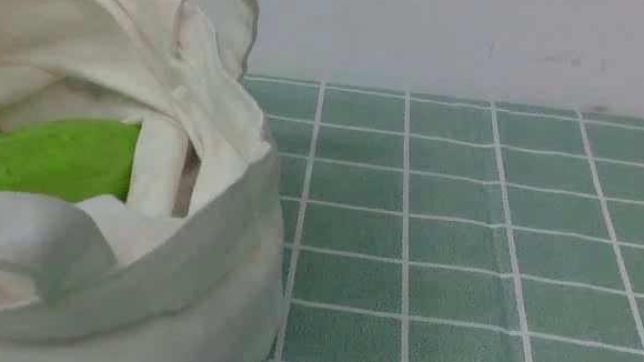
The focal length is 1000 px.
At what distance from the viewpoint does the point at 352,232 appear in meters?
0.500

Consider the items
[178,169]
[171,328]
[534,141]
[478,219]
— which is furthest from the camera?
[534,141]

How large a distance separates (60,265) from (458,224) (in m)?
0.282

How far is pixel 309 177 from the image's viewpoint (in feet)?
1.774

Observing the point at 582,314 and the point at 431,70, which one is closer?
the point at 582,314

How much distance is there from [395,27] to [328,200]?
0.142 meters

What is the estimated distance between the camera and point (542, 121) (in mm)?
629

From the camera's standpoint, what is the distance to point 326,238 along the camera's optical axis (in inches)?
19.40

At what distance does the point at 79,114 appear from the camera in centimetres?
45.9

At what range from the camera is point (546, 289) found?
478 mm

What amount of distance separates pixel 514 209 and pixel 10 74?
26.4 cm

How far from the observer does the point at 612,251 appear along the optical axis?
0.514 meters

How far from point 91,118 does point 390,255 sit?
0.155m

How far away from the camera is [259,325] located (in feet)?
1.252

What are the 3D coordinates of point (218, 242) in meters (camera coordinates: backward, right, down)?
(-0.334, -0.035, 0.020)

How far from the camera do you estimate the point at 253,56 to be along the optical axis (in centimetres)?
62.9

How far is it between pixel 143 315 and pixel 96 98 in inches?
6.38

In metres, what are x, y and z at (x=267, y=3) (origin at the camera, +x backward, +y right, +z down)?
(-0.608, -0.033, -0.105)

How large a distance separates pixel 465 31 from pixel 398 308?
0.731 feet

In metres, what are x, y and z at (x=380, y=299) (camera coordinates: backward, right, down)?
(-0.455, 0.026, 0.053)

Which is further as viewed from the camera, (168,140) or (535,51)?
(535,51)

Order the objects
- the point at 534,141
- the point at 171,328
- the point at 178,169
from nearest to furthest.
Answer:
the point at 171,328, the point at 178,169, the point at 534,141

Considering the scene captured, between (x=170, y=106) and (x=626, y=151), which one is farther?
(x=626, y=151)
